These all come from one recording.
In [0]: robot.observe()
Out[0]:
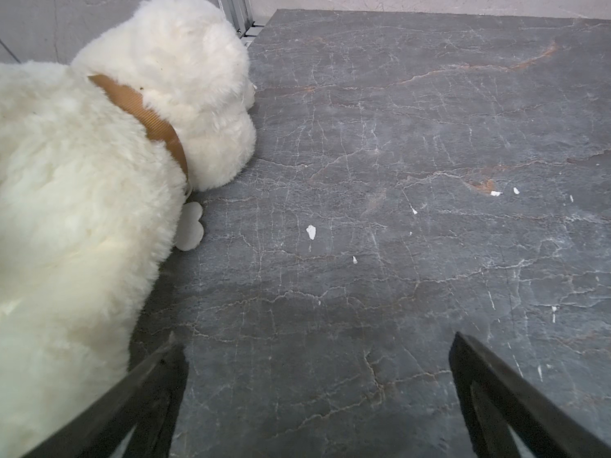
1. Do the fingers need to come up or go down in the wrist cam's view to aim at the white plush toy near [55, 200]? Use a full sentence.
In the camera picture, the vertical way to aim at the white plush toy near [55, 200] is up.
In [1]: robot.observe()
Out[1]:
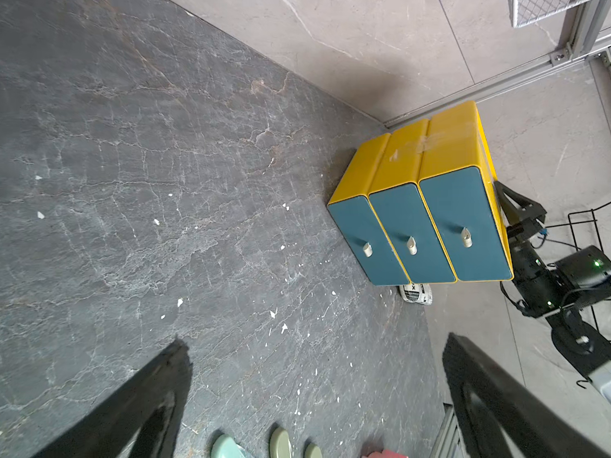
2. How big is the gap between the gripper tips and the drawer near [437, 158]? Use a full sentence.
Distance from the claw tips to the drawer near [437, 158] is estimated at 33.4 centimetres.
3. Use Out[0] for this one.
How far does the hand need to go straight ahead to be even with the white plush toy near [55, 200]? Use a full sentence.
Only counting the approach direction, the white plush toy near [55, 200] is forward of the fingertip plane by 3.7 centimetres.
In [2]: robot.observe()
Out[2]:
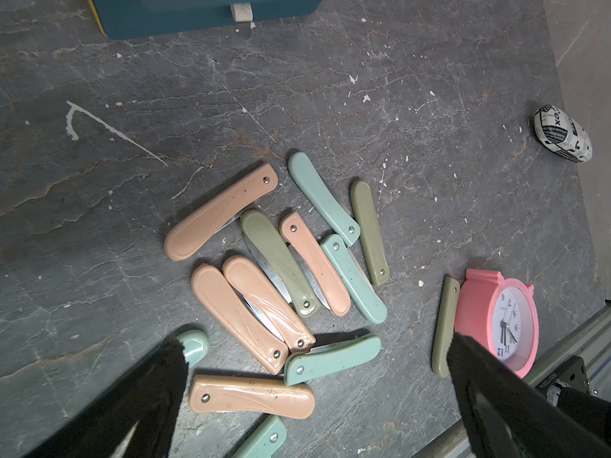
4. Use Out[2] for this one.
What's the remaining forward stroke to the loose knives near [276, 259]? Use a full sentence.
The approach depth from the fingertips to the loose knives near [276, 259] is about 12.3 centimetres.
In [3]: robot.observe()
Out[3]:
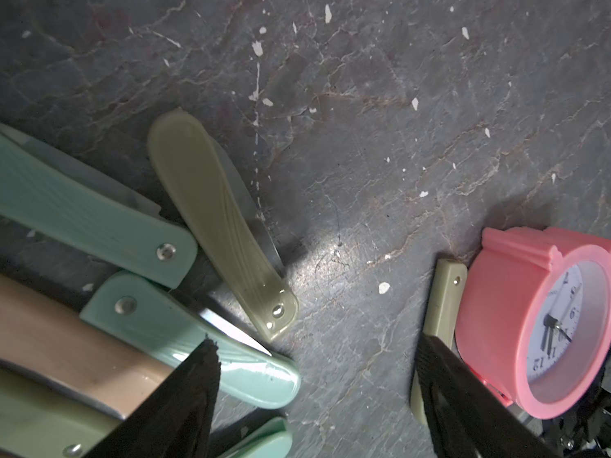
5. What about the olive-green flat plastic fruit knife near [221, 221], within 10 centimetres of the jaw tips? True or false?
True.
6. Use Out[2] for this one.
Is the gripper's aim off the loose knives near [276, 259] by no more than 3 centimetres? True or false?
False.
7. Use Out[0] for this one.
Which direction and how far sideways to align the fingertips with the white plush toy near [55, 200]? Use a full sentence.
The off-center distance of the white plush toy near [55, 200] from the gripper centerline is 10.7 centimetres left.
